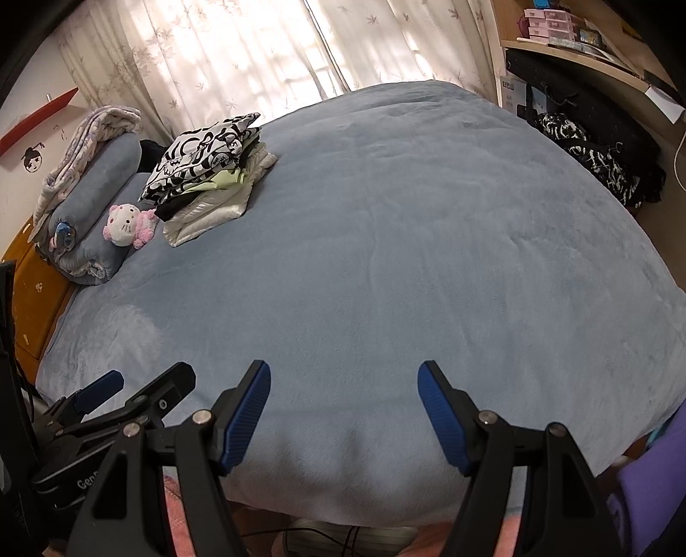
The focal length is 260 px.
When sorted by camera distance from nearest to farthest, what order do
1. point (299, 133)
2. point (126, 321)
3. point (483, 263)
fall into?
point (483, 263), point (126, 321), point (299, 133)

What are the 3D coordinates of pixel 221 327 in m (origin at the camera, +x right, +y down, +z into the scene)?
(-0.181, 0.045, 0.360)

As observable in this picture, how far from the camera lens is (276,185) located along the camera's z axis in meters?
0.593

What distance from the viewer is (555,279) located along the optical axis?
24.7cm

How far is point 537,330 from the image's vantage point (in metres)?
0.223

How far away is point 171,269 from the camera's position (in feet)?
1.739

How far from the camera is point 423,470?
18.4cm

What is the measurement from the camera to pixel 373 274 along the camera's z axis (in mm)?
334

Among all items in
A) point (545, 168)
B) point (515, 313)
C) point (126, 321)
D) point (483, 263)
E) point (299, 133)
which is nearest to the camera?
point (515, 313)

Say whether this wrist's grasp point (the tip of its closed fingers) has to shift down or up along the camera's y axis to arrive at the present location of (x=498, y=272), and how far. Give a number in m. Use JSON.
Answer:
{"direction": "up", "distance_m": 0.065}

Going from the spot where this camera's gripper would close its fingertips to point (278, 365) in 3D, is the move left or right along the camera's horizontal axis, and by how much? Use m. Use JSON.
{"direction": "left", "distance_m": 0.076}

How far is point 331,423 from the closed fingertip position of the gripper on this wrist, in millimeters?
137

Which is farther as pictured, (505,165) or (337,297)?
(505,165)

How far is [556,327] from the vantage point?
215 mm

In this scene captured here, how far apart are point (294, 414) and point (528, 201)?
459 millimetres

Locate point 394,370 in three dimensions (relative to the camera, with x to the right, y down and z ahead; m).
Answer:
(0.050, 0.074, 0.251)

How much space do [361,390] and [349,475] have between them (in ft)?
0.282

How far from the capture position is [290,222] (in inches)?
18.41

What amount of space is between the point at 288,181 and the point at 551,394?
2.103 ft

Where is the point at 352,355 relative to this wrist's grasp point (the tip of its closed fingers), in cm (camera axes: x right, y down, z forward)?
(0.8, 2.6, 14.4)

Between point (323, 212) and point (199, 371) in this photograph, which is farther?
point (323, 212)

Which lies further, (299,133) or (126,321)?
(299,133)

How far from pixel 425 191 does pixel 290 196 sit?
28.3 cm

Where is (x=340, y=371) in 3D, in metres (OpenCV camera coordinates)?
(-0.004, 0.078, 0.266)

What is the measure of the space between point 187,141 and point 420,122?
0.662 meters

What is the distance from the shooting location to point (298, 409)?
0.253 meters

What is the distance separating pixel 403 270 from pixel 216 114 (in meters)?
1.502
